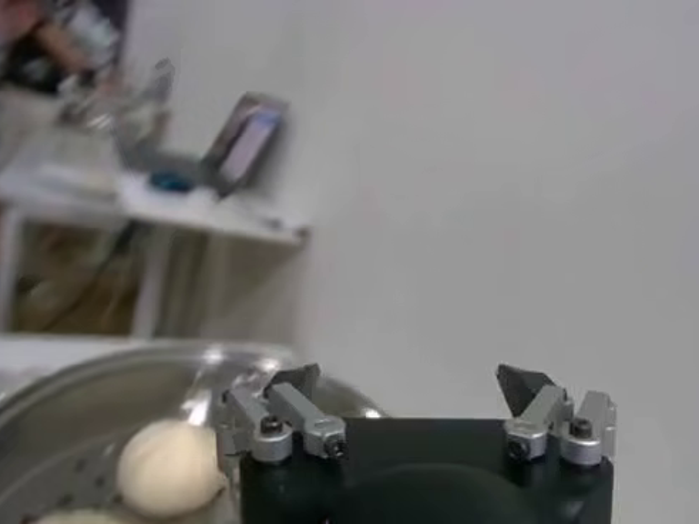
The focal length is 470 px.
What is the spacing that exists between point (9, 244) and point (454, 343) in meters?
1.620

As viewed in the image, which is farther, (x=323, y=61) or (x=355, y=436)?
(x=323, y=61)

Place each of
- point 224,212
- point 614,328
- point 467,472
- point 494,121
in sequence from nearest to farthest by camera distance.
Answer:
point 467,472 < point 614,328 < point 494,121 < point 224,212

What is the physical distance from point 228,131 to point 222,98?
29.0 centimetres

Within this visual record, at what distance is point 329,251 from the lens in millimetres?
923

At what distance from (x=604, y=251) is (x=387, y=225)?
1.237ft

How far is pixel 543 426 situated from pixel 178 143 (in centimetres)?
208.6

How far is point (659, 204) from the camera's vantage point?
40.8 centimetres

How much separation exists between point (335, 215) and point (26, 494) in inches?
26.01

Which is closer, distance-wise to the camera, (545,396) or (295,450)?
(295,450)

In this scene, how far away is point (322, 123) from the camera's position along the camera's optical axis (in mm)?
1021

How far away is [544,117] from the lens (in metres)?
0.534

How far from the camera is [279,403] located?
171mm

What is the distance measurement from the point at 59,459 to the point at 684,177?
1.834 feet

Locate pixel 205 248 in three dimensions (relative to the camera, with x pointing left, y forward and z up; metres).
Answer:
(0.489, 1.662, 0.046)

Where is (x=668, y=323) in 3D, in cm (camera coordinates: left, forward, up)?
(-27.7, 38.6, -5.4)

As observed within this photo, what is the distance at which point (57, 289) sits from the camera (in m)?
2.139

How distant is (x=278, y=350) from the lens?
0.976 m

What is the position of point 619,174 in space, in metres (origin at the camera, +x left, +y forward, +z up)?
(-0.268, 0.446, 0.087)

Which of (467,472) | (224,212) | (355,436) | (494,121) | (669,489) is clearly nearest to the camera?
(467,472)

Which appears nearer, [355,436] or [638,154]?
[355,436]

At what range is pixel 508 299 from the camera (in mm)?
540

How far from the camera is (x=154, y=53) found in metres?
2.274
